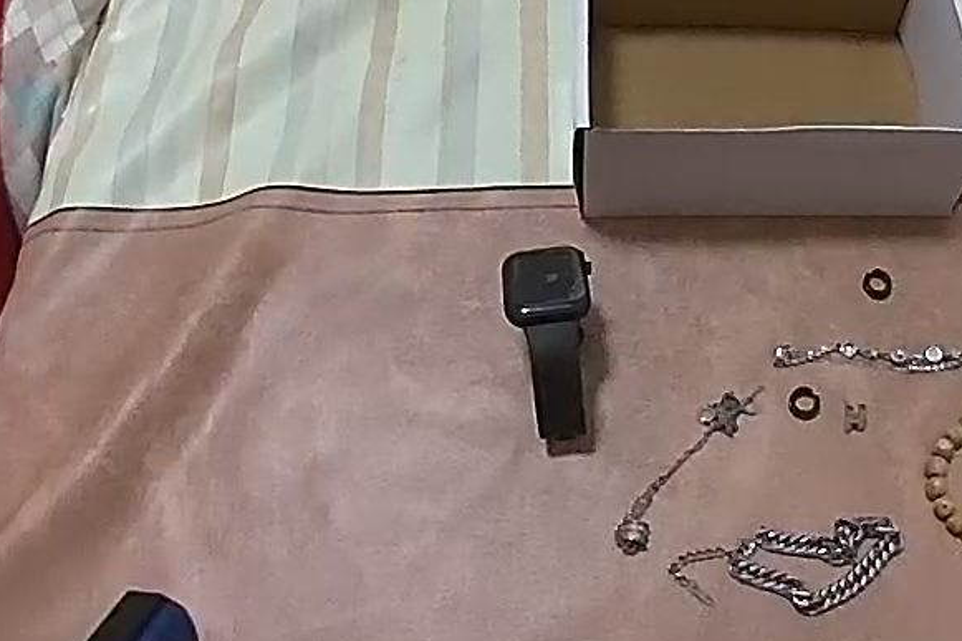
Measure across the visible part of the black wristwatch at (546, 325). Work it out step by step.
Real size ≈ 7.7 cm
Edges: (546, 247), (546, 441)
Apparent size = 441 - 247 = 194 px
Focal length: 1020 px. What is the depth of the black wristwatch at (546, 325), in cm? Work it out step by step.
Distance = focal length · real size / apparent size = 1020 · 7.7 / 194 = 40.5 cm
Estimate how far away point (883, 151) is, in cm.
41.6
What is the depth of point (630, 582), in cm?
38.9
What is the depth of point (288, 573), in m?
0.384
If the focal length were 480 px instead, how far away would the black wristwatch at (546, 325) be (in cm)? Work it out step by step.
Distance = focal length · real size / apparent size = 480 · 7.7 / 194 = 19.1 cm
